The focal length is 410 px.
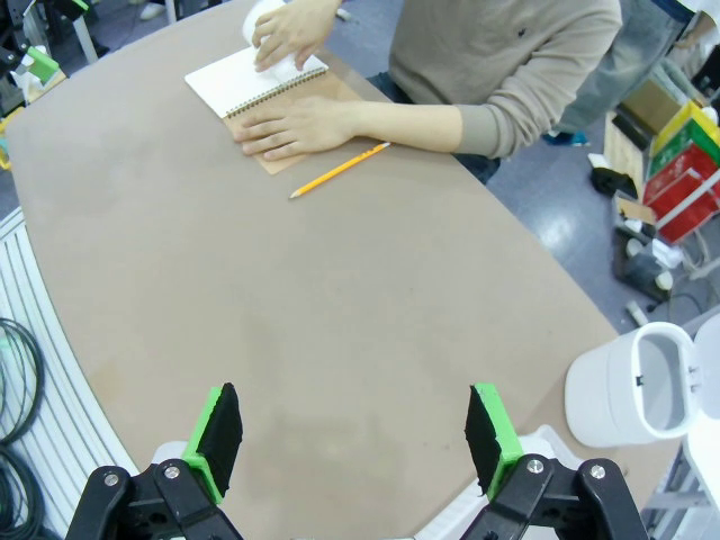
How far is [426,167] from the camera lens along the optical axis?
58.8 centimetres

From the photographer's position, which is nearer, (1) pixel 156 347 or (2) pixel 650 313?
(1) pixel 156 347

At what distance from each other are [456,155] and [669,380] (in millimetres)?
590

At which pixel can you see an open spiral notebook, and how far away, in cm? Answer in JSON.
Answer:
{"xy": [227, 82], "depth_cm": 60.8}

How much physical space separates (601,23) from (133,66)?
2.626ft

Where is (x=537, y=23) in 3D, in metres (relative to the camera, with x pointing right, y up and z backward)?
(0.264, 0.385, -0.489)

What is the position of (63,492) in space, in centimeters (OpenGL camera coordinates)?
(-46.4, -33.1, -45.4)

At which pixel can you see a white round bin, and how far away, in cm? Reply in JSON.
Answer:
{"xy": [630, 388], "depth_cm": 35.0}

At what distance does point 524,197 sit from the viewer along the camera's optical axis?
176.8 cm

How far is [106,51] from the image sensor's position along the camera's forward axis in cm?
191.1

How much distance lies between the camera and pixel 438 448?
0.433 metres

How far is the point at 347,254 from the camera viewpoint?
51.4 cm

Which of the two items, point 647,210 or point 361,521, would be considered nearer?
point 361,521

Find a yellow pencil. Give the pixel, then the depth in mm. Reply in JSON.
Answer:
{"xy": [339, 169], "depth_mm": 558}

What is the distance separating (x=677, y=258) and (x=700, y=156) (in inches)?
25.08

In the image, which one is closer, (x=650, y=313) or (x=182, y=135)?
(x=182, y=135)

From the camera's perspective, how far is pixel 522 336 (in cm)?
50.2

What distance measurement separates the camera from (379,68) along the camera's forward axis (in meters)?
1.911

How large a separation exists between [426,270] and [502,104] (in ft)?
0.926

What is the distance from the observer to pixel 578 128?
180.7 cm
